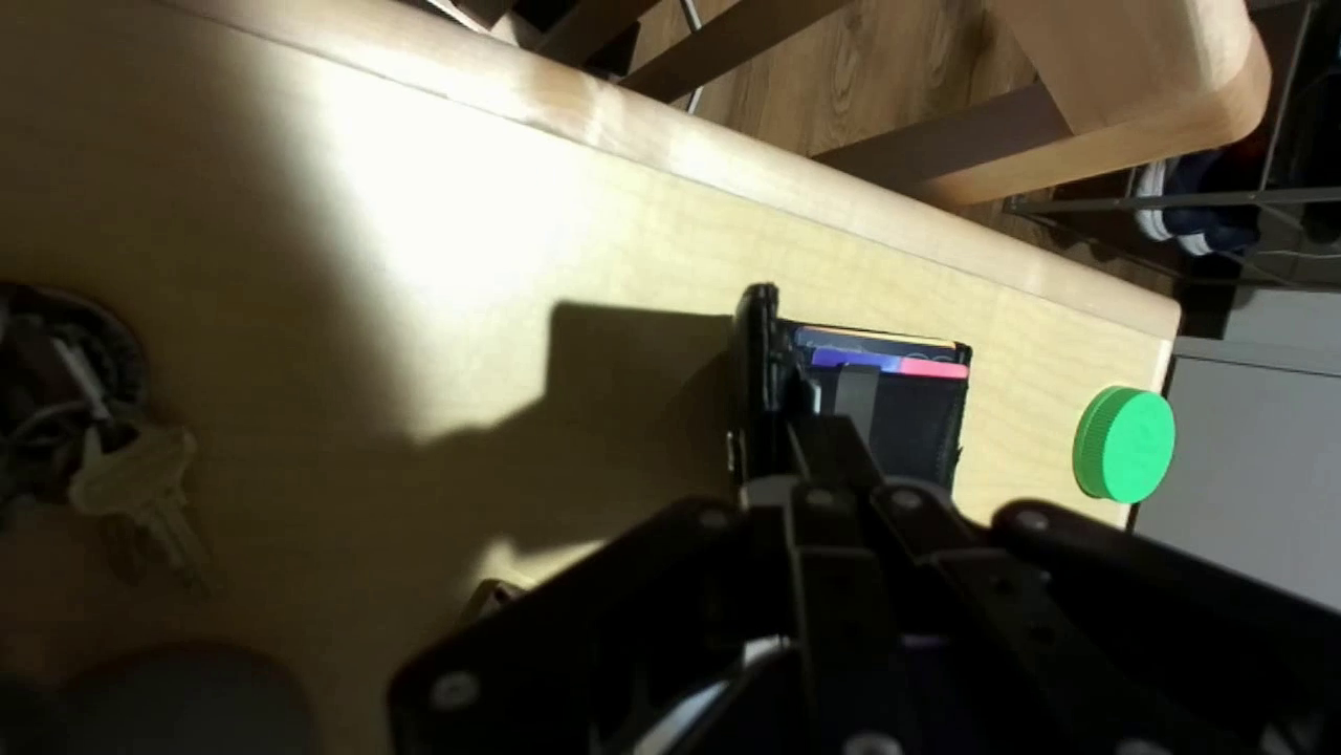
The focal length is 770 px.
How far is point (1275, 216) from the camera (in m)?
1.259
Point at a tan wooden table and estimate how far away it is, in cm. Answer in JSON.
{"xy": [650, 241], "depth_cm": 26.8}
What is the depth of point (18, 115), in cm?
18.3
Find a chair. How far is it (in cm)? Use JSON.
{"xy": [1152, 84], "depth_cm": 26.0}
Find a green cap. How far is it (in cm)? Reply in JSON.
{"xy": [1126, 446], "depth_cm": 40.3}
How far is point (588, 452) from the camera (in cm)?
27.2
